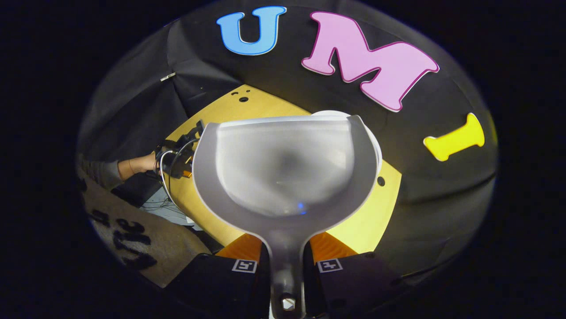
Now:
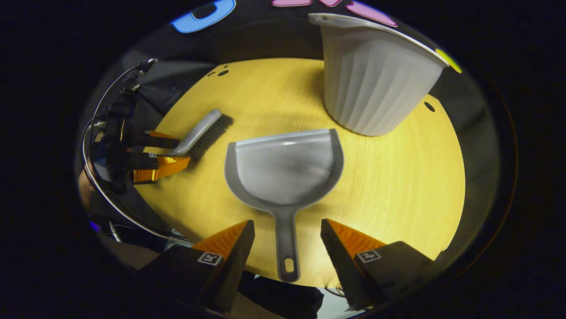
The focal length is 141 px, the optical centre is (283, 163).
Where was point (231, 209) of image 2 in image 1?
hidden
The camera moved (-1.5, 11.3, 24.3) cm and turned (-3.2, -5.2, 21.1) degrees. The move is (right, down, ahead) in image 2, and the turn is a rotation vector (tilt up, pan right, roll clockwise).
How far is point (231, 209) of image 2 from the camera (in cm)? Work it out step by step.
In image 1: hidden, so can't triangulate
Estimated depth ≈ 23.3 cm
